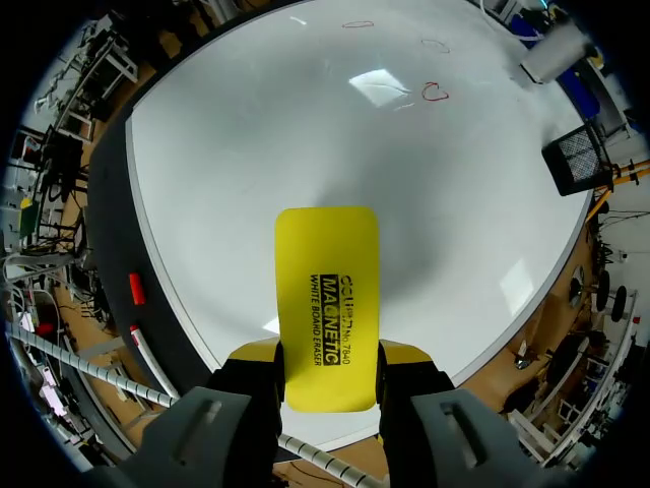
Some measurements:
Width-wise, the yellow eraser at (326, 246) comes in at 1.7 inches.
